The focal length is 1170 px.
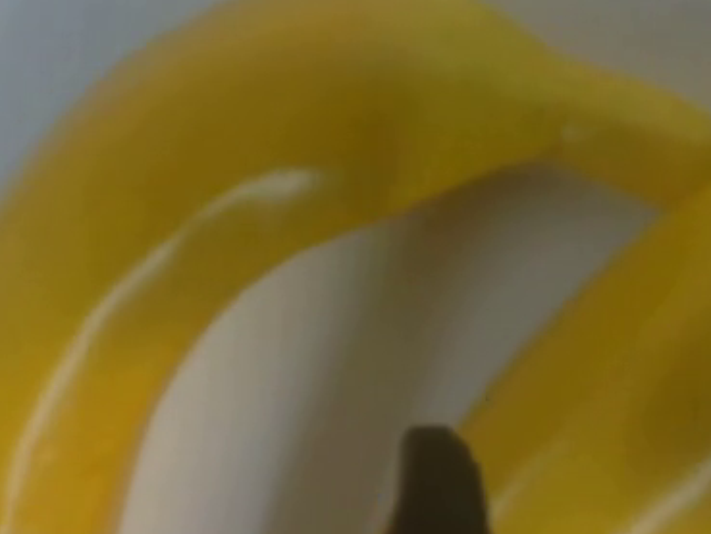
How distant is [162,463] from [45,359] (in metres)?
0.048

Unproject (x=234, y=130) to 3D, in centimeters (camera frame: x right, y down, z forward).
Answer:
(-1.7, -1.9, 16.5)

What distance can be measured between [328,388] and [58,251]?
0.181 ft

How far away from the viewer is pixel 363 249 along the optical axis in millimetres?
196

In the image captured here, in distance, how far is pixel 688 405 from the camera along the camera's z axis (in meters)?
0.142

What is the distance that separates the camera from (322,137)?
16.5 centimetres

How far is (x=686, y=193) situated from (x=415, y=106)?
0.041 m

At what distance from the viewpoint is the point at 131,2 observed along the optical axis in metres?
0.205

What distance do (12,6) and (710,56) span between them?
0.121 m

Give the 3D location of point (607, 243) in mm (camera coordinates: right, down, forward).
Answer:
(39, -4, 183)

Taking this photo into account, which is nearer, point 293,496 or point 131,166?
point 131,166

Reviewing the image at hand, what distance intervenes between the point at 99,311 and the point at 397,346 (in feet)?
0.172

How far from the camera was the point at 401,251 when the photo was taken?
0.636 feet

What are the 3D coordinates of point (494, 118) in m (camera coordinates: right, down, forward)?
(0.019, -0.021, 0.165)

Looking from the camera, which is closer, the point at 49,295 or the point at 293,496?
the point at 49,295

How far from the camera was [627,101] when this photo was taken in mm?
168

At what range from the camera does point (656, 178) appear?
170 mm

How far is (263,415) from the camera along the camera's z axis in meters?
0.205

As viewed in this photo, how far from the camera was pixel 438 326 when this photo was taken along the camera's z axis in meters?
0.194

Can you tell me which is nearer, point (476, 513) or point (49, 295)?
point (476, 513)

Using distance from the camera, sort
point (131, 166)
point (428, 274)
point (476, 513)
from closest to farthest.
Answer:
point (476, 513), point (131, 166), point (428, 274)

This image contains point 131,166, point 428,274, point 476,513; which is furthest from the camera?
point 428,274

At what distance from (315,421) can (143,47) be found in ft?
0.237
